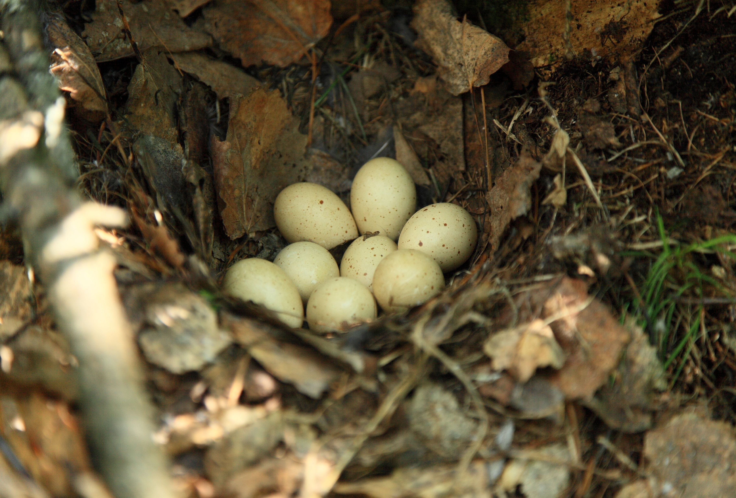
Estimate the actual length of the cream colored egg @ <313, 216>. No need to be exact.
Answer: 4 cm.
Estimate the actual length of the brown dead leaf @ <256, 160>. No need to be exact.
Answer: 7 cm.
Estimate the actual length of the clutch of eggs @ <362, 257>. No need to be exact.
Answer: 11 cm.
